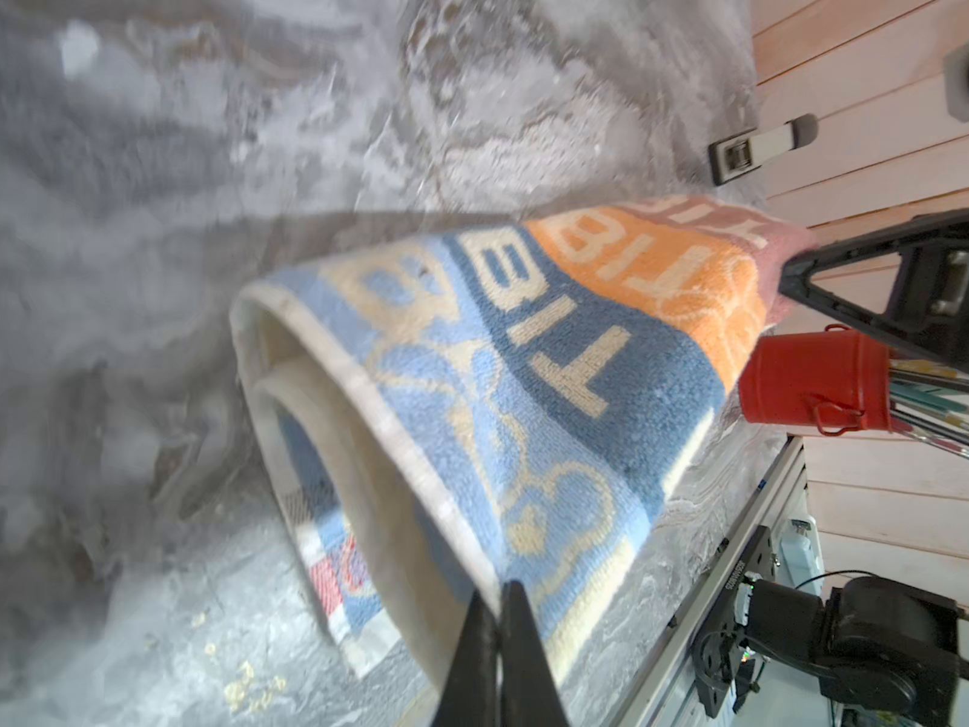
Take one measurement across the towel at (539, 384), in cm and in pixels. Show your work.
Physical size ~ 15.6 cm
Endpoints: (513, 224), (582, 642)
Size in the image = sqrt((582 - 513)**2 + (642 - 224)**2) = 424 px
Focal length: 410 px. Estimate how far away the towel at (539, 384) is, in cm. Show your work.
Depth = focal length * physical size / size in the image = 410 * 15.6 / 424 = 15.1 cm
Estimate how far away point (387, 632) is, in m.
0.157
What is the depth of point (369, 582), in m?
0.151
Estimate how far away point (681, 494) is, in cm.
33.2
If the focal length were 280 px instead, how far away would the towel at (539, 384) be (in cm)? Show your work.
Depth = focal length * physical size / size in the image = 280 * 15.6 / 424 = 10.3 cm
